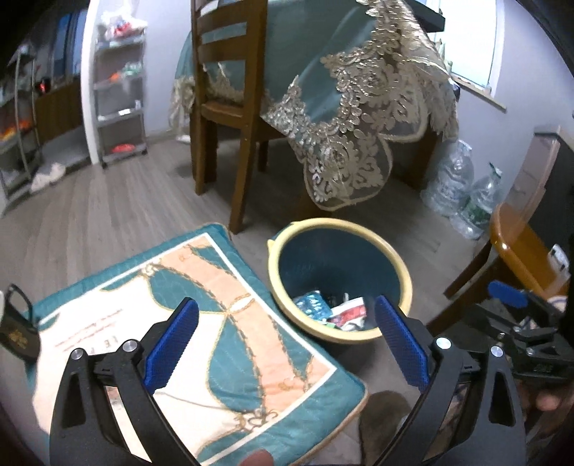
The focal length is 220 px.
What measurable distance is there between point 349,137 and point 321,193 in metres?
0.135

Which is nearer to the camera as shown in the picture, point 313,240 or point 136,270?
point 136,270

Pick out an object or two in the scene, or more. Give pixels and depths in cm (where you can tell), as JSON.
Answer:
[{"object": "wooden chair", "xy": [222, 108], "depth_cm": 58.9}, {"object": "lace cloth", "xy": [358, 108]}]

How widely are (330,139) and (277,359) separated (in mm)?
369

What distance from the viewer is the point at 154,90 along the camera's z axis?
1068mm

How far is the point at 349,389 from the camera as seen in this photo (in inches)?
9.27

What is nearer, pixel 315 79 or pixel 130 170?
pixel 315 79

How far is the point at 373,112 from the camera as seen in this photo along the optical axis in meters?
0.304

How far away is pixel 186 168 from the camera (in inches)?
42.11

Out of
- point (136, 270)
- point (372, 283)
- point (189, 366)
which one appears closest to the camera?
point (189, 366)

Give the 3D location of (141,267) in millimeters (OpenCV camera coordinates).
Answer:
(-258, 55, 327)

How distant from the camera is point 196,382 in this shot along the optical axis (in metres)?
0.218

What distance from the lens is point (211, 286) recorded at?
0.330 metres

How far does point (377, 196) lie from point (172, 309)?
1.123 m

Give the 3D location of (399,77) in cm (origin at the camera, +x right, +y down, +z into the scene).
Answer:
(17.6, -25.1, 24.7)

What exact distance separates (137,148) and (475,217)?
2164 mm

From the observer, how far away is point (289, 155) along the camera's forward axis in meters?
1.342

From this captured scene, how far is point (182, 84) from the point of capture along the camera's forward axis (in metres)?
0.641
